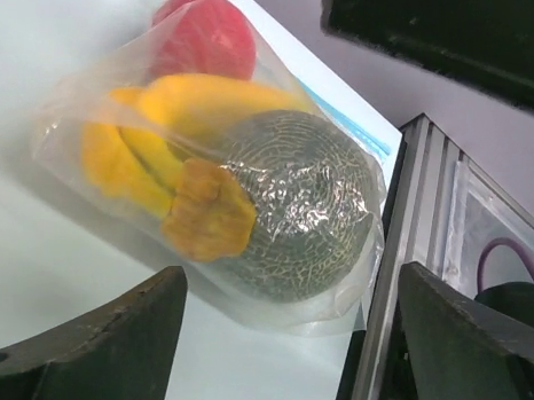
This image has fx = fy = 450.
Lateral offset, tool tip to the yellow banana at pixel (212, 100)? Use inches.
Close to 1.8 inches to the left.
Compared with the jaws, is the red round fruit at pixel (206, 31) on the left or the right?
Left, no doubt.
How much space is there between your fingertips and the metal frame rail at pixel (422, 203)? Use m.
Approximately 0.371 meters.
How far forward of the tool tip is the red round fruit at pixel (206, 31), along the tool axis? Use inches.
Looks like 7.6 inches.
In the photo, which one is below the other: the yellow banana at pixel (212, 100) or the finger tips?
In the photo, the finger tips are below the yellow banana at pixel (212, 100).
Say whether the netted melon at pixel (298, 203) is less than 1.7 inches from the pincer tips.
no
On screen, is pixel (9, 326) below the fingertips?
Yes.
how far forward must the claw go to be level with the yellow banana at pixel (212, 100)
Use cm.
About 14.2 centimeters, forward only.
